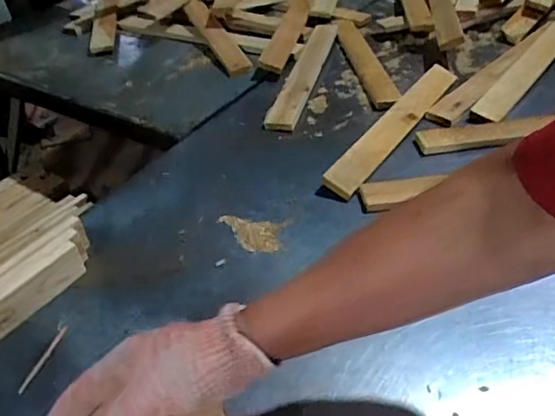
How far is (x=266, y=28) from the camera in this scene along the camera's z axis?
124.0 cm

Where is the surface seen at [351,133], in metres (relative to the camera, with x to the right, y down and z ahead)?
(0.124, -0.124, 0.845)

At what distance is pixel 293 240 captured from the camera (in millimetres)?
679

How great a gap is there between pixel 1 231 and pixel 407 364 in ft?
2.988

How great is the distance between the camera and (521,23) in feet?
3.805

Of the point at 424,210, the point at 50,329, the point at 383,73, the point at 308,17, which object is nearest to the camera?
the point at 424,210

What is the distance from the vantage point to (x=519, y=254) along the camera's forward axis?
33.8cm

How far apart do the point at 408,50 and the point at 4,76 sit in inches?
35.80

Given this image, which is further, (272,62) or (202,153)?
(272,62)

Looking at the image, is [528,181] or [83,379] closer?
[528,181]

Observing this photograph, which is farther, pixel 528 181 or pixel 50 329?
pixel 50 329

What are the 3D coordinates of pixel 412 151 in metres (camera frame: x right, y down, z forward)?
(0.222, -0.092, 0.832)

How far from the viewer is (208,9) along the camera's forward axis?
136.4 cm

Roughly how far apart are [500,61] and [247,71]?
527 mm

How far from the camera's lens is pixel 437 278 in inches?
13.99

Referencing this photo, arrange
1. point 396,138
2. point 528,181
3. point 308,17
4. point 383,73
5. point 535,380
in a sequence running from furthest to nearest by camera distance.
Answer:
point 308,17
point 383,73
point 396,138
point 535,380
point 528,181

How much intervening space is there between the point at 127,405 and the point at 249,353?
0.299ft

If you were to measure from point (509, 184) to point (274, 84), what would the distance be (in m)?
0.767

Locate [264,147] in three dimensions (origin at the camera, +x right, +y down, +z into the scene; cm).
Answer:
(-2.3, -10.5, 88.7)

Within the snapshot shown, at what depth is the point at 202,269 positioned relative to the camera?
25.67 inches

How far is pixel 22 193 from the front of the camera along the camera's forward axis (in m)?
1.227

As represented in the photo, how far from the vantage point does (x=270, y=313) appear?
386mm

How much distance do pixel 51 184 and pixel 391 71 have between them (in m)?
0.818
